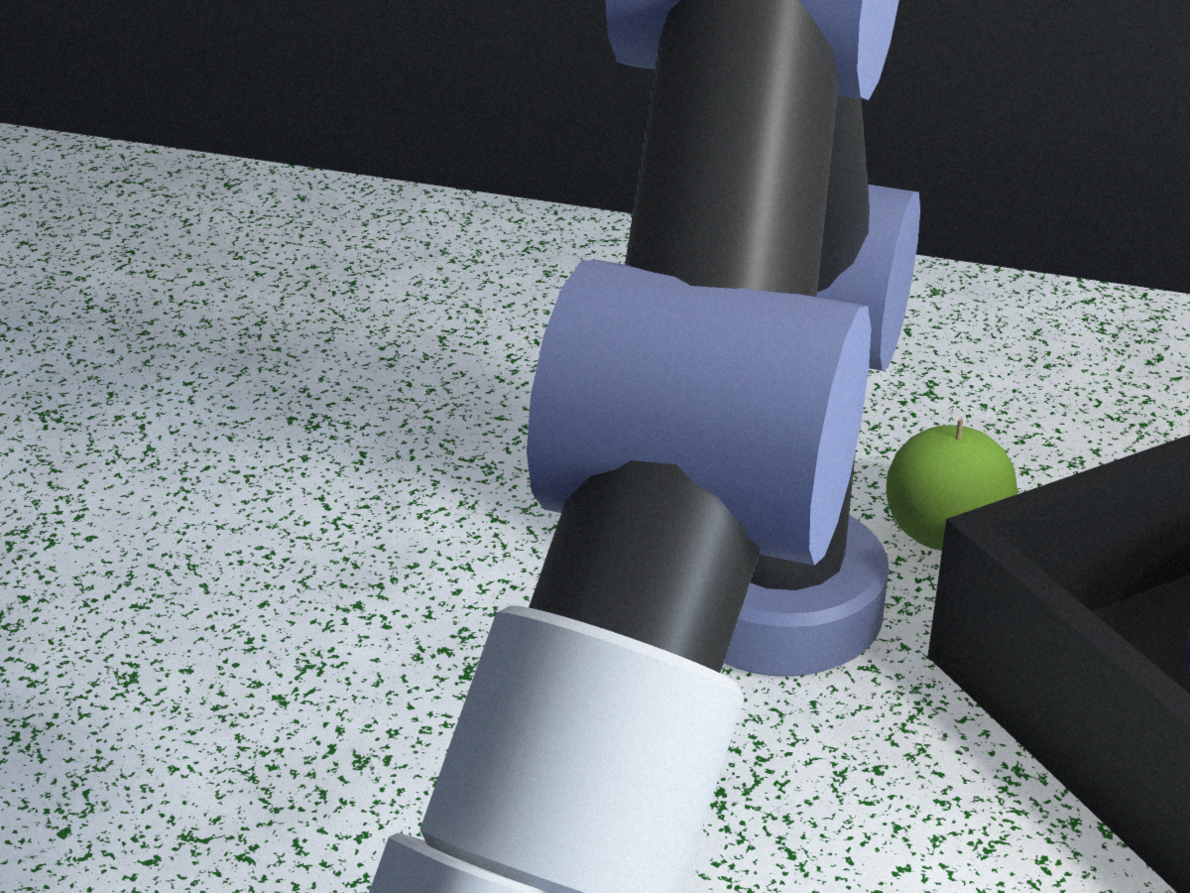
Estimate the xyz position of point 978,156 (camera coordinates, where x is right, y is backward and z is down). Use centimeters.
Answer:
(25.0, -127.6, -18.9)

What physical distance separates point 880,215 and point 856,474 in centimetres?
25.1

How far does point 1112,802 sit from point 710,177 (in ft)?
1.153

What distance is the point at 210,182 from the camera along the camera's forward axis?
124.3 centimetres

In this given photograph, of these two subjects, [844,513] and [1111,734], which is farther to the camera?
[844,513]

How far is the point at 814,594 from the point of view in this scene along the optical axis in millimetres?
844

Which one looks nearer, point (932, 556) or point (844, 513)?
point (844, 513)

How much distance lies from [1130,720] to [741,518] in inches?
11.41

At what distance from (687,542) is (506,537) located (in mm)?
425

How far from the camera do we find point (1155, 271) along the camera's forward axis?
1284 mm

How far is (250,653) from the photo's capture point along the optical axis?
862 millimetres

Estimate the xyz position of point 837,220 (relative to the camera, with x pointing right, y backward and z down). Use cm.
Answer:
(8.8, -71.3, -8.2)

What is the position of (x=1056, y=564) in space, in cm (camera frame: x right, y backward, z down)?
(20.1, -85.2, 5.1)

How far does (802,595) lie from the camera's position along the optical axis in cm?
84.4

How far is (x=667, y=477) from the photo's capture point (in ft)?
1.697

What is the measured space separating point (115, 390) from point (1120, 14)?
25.28 inches

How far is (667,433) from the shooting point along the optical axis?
20.29 inches

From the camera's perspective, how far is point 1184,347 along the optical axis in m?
1.086

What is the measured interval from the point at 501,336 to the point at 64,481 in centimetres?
25.4

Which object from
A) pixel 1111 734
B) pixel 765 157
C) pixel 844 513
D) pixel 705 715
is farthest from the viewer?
pixel 844 513

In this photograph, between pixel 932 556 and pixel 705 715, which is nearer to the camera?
pixel 705 715

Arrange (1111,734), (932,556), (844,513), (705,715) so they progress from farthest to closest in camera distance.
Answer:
(932,556) → (844,513) → (1111,734) → (705,715)

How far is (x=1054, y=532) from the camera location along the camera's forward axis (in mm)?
840
